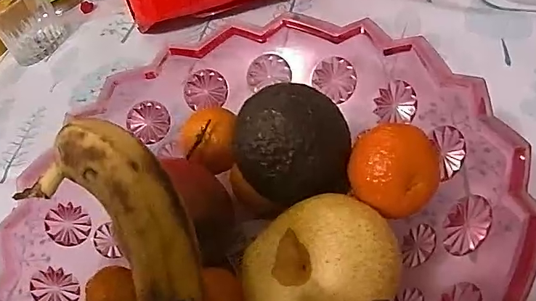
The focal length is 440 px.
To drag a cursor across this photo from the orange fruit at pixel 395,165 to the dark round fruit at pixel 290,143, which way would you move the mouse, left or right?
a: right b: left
b
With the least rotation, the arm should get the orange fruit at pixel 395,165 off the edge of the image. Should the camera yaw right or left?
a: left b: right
a
